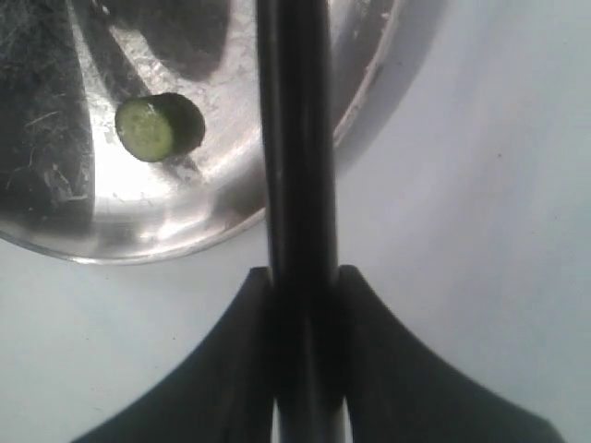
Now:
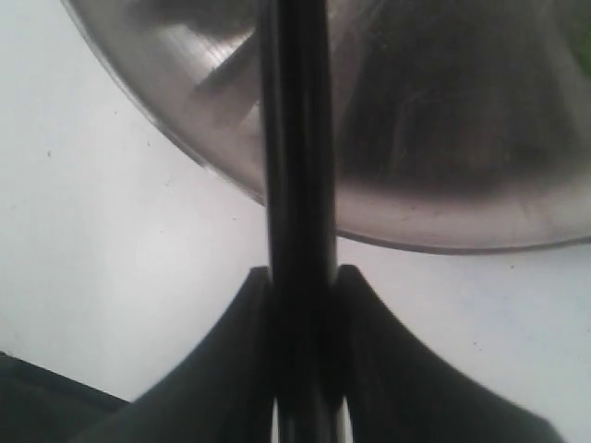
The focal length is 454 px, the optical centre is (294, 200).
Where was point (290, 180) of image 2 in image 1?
moved
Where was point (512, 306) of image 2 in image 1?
[114, 310]
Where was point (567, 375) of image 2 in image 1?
[150, 379]
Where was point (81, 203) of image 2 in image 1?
out of view
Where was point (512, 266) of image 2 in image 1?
[115, 275]
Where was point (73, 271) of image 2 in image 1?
out of view
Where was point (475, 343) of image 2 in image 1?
[89, 336]
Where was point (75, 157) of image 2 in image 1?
out of view
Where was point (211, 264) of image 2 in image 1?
out of view
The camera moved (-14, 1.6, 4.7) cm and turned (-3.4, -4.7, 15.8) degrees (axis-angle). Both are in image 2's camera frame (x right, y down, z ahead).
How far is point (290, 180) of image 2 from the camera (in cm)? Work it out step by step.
In image 1: it moved, so can't triangulate
Depth ~ 9.8 cm
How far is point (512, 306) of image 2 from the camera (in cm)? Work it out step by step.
In image 1: (114, 310)
Lens distortion: small
Corrected for the turn = (114, 310) rotated by (3.4, 4.7, -15.8) degrees = (189, 318)
Shift in x = 189 - 512 = -323 px
Pixels from centre = 189 - 294 = -105 px
Depth = (focal length * move right - pixels from centre * move ahead) / shift = (454 * (-14) - (-105) * 4.7) / (-323) = (-6356 - (-493.5)) / (-323) = -5862.5 / (-323) = 18.2 cm
